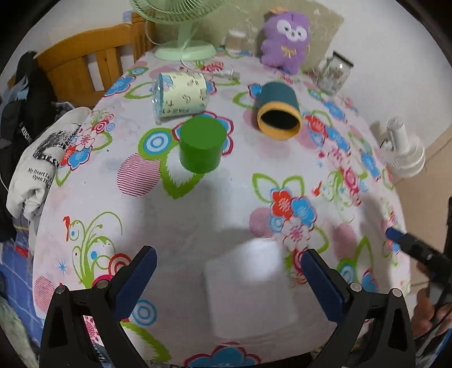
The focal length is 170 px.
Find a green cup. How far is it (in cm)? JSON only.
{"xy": [201, 147], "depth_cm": 16.5}
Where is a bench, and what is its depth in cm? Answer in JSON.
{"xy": [215, 204], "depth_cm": 19.1}
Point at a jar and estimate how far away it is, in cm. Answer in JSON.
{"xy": [332, 72], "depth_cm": 33.8}
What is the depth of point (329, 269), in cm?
8.0
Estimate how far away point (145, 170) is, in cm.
19.1
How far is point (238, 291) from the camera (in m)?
0.157
